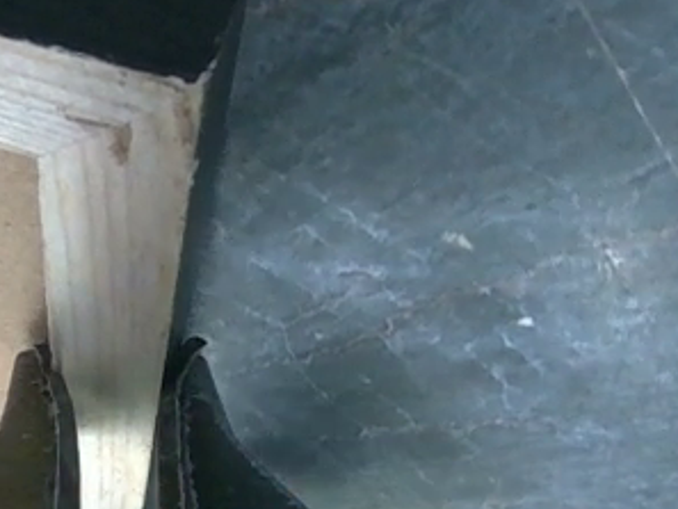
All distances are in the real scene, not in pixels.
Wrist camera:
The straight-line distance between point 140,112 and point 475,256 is 3.2 inches.
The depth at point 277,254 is 6.6 inches.
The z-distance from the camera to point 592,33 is 4.9 inches.
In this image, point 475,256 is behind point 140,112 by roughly 2.8 inches.
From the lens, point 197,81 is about 3.5 inches away.
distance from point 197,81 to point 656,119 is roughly 2.7 inches
